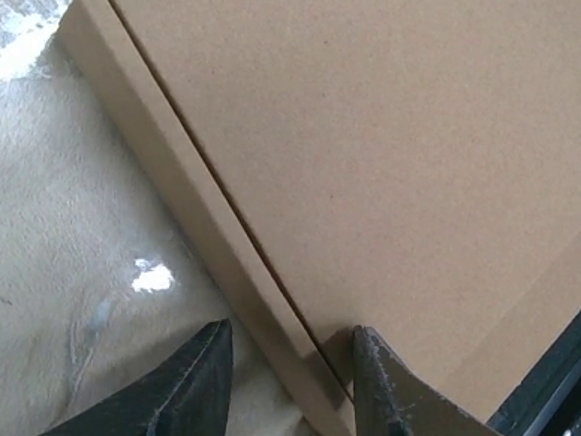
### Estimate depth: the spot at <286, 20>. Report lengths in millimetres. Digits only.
135

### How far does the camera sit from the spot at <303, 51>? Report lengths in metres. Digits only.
0.137

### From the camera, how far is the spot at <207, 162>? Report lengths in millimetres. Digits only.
126

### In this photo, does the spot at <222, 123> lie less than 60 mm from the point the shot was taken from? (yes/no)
no

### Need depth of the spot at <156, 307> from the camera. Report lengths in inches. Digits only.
6.1

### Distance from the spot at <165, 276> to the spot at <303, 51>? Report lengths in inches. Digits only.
2.7

